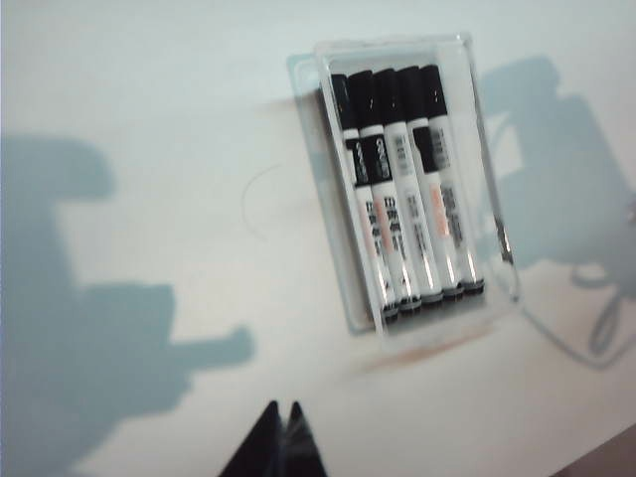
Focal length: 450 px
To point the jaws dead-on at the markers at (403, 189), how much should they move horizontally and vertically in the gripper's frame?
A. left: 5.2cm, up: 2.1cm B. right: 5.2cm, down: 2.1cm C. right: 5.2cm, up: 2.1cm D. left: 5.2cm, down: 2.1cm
B. right: 5.2cm, down: 2.1cm
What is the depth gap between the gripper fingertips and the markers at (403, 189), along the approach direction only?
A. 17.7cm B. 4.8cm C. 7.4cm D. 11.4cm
A. 17.7cm
